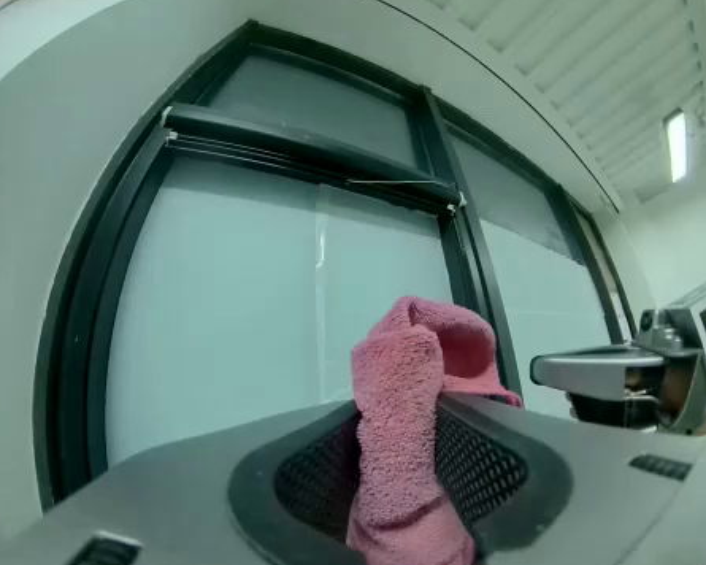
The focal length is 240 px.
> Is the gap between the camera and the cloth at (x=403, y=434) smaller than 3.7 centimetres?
Nope
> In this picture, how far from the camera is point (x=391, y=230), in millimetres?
The depth is 688 millimetres.
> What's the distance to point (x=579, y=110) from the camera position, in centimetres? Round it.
Roughly 109 centimetres.
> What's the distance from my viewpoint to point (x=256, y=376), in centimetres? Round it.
Close to 41 centimetres.
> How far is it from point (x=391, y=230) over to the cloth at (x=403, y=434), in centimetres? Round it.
I get 64 centimetres.
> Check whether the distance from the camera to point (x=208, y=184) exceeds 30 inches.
Nope
